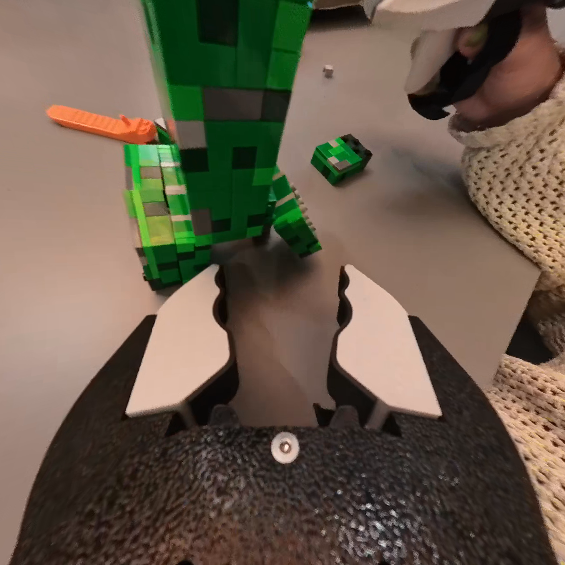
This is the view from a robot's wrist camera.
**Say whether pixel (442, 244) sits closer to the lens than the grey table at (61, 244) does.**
no

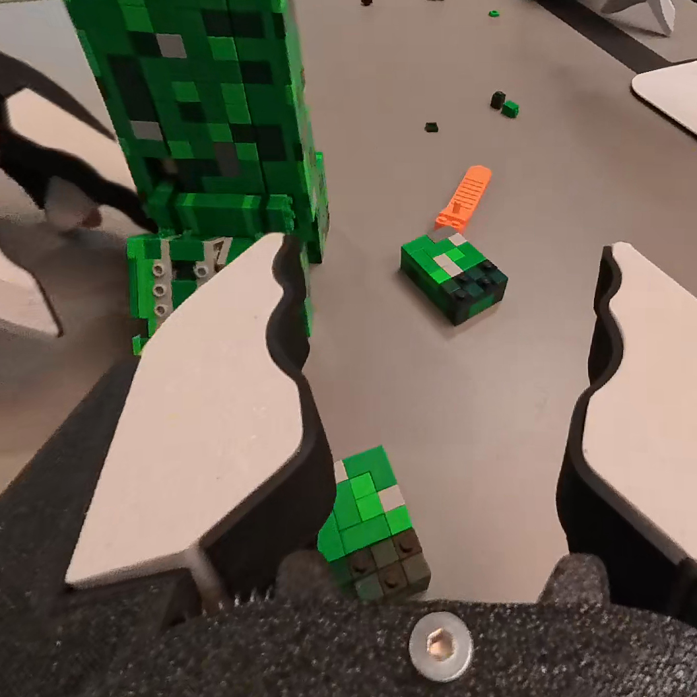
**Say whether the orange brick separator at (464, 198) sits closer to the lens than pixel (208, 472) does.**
no

